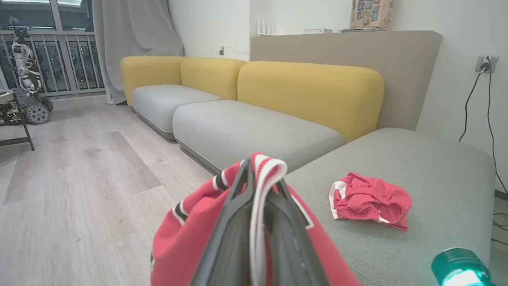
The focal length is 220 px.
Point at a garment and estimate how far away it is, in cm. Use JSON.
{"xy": [365, 199], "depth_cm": 48.5}
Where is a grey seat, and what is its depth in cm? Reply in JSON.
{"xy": [225, 129], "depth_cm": 119.8}
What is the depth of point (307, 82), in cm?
139.5
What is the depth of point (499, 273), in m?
0.778
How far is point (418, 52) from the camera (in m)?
1.156
